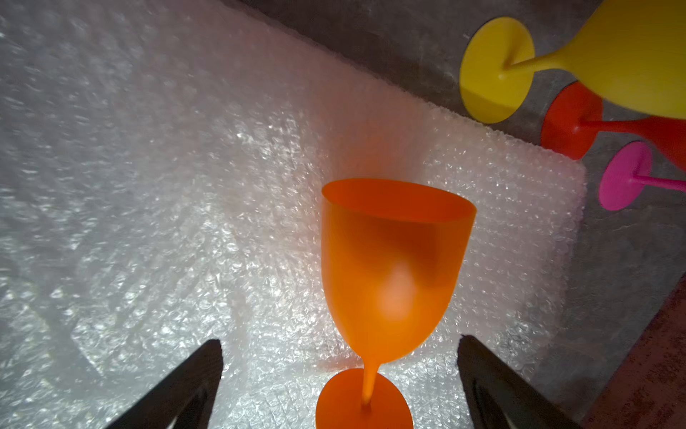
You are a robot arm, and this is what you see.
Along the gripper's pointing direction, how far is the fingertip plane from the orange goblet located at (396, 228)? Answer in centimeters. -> Around 2.7 centimeters forward.
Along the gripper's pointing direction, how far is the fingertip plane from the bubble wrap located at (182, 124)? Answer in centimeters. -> Around 7.6 centimeters forward.
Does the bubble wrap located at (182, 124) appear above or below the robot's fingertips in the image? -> In the image, the bubble wrap located at (182, 124) is above the robot's fingertips.
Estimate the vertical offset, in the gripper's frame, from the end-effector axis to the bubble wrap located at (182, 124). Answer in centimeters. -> Shift 6.9 centimeters up.
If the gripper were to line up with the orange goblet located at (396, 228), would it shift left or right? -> Looks like right.
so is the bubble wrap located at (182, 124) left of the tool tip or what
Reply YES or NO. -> YES.
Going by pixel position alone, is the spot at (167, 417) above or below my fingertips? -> In the picture, the spot at (167, 417) is below the fingertips.
